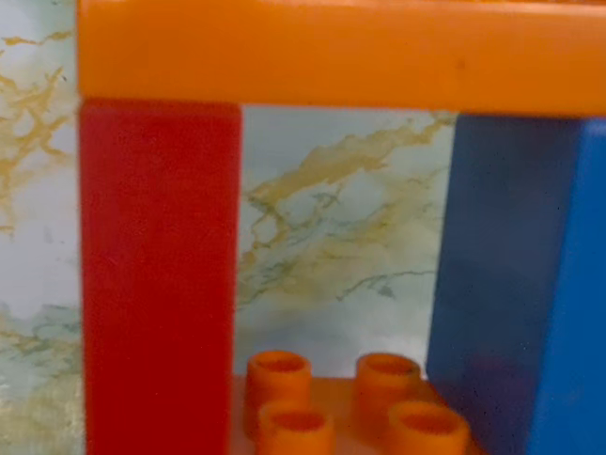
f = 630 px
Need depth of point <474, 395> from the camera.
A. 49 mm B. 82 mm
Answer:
B. 82 mm
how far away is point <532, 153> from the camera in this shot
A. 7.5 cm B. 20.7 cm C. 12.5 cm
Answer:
A. 7.5 cm
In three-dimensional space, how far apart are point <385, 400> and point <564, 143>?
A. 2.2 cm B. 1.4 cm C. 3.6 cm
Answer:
C. 3.6 cm
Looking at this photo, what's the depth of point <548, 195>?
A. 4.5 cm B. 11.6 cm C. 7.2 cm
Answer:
C. 7.2 cm
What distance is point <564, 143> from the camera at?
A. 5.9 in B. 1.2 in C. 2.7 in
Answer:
C. 2.7 in
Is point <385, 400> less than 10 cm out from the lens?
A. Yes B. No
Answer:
A. Yes
